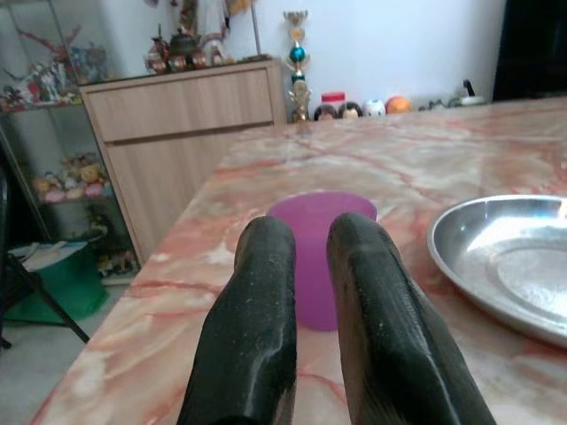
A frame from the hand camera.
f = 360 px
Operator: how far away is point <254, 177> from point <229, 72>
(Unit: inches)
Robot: 21.8
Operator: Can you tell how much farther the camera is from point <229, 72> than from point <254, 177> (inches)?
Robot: 16.6
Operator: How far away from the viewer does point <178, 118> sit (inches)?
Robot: 42.4
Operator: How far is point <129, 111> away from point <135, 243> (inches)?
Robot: 18.6
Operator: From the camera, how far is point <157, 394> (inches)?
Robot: 8.7
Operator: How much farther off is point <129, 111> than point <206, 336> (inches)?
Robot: 39.8
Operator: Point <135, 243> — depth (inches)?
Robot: 50.6
